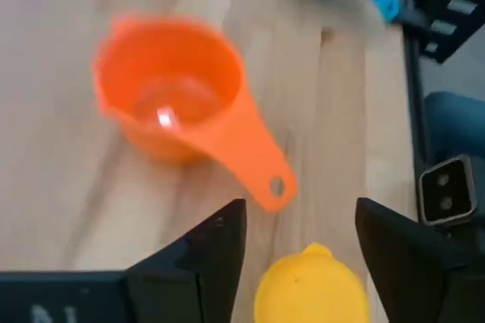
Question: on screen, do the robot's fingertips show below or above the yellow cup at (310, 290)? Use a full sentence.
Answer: The robot's fingertips appear above the yellow cup at (310, 290) in the image.

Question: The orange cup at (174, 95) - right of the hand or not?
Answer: nope

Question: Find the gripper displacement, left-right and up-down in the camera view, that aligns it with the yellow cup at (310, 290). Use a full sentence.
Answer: Depth aside, aligning with the yellow cup at (310, 290) needs a move of 1.0 cm right and 5.7 cm down.

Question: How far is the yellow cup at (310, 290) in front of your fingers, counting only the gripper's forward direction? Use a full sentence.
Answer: In the gripper's forward direction, the gap from the tips to the yellow cup at (310, 290) measures 2.3 cm.

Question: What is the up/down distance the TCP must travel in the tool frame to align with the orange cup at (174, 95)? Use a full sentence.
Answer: The TCP, moving up or down in the tool frame to center on the orange cup at (174, 95), needs to go 3.0 cm up.

